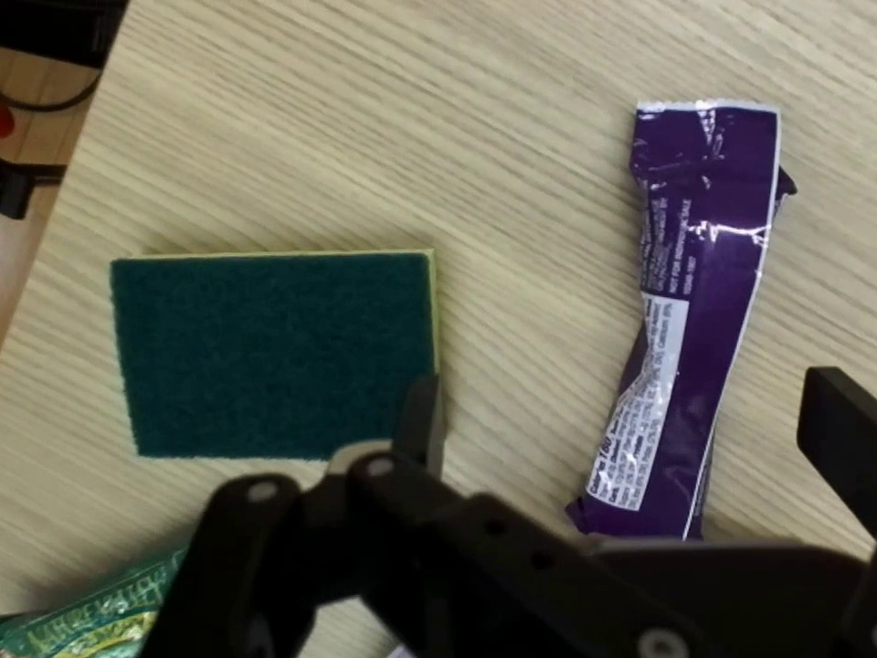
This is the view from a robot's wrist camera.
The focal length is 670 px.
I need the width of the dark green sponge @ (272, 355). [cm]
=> 6.9
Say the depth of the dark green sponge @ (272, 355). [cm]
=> 22.1
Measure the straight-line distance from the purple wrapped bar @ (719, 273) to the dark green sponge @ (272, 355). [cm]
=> 14.2
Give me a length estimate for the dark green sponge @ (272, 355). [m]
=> 0.111
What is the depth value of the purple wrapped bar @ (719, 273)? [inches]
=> 7.4
